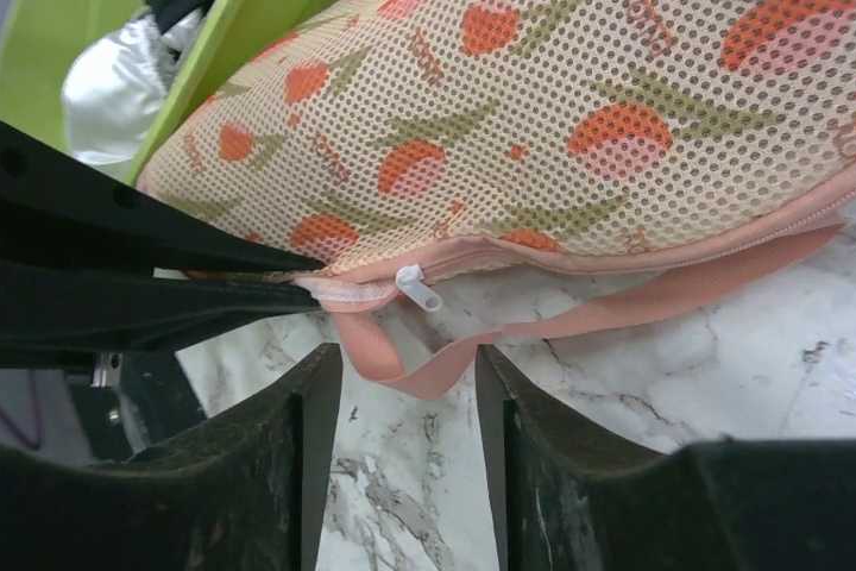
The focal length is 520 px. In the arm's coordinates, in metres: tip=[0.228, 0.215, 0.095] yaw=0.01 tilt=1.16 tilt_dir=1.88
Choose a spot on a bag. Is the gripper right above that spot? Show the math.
Bag: at (448, 137)
Where the gripper would land: (520, 364)
Error right in the image ≈ 0.001 m
Error up in the image ≈ 0.077 m
Image right, in the arm's axes = (cos(yaw), sin(yaw)) = (cos(0.01), sin(0.01)) = (1.000, 0.010)
Image up, in the arm's axes = (-sin(yaw), cos(yaw)) = (-0.010, 1.000)
Move = error right × image right + error up × image up = 0.001 × (1.000, 0.010) + 0.077 × (-0.010, 1.000) = (0.000, 0.077) m
Goal = tip + move = (0.228, 0.215) + (0.000, 0.077) = (0.228, 0.292) m
Length of the move = √(0.000² + 0.077²) = 0.077 m
Lined up (within 0.02 m)? 0.077 ≥ 0.02, so no
